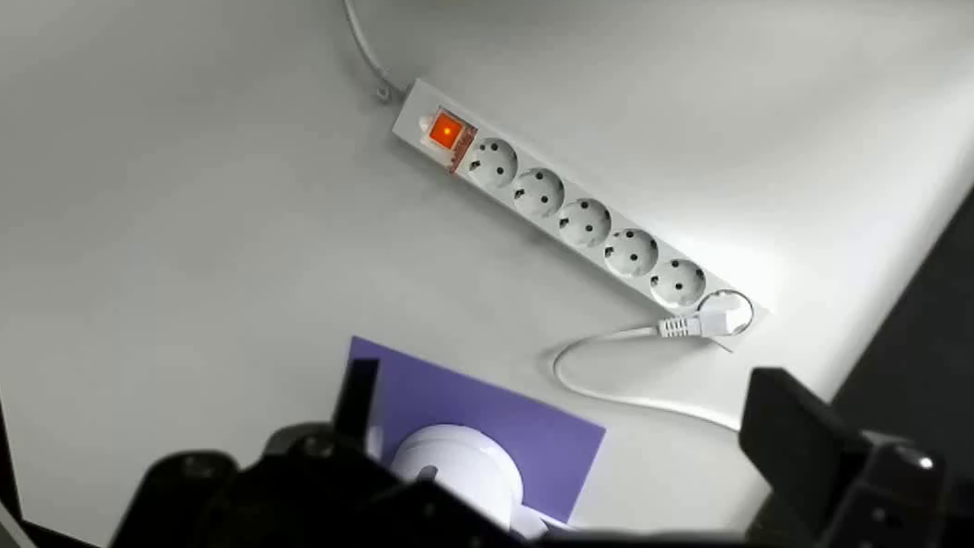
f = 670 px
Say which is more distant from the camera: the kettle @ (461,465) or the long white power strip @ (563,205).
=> kettle
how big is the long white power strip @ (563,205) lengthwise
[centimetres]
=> 27.8
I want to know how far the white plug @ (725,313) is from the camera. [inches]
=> 19.8
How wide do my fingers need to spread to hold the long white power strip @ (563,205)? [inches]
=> 1.7
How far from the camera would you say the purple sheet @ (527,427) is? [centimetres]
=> 65.0
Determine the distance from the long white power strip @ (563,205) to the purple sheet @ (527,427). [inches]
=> 9.2
